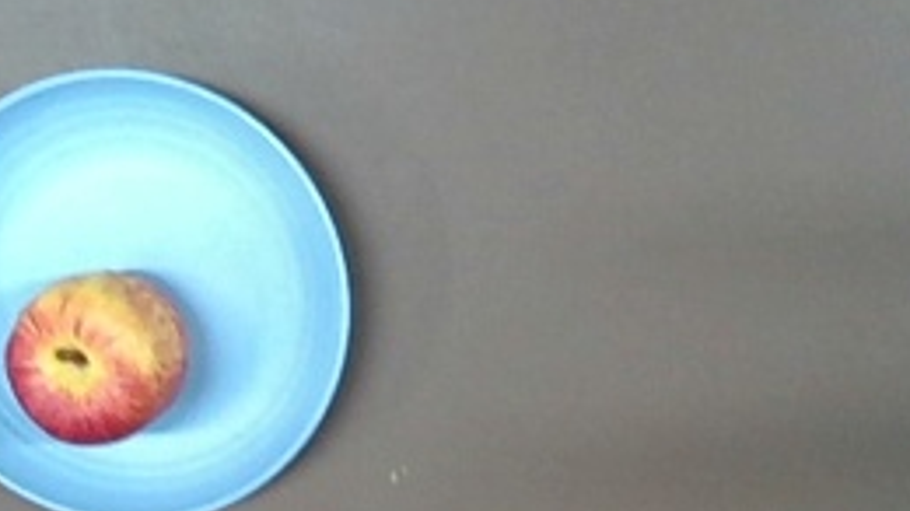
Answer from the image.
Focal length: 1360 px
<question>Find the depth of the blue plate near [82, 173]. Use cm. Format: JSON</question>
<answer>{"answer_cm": 60.1}</answer>
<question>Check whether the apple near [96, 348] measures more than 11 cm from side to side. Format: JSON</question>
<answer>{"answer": false}</answer>
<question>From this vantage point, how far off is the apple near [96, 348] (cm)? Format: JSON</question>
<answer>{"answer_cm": 55.7}</answer>
